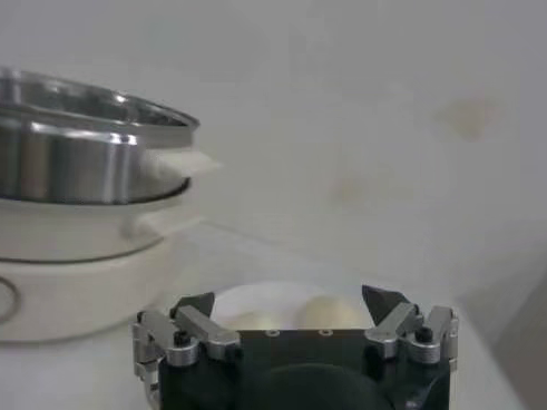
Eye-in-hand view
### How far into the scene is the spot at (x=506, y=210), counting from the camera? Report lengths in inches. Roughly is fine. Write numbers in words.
twenty-four inches

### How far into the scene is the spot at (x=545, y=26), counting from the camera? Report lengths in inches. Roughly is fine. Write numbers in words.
twenty-two inches

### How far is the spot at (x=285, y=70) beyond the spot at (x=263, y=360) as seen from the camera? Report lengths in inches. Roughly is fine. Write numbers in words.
nineteen inches

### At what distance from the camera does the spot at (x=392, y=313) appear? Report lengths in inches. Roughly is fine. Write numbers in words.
seven inches

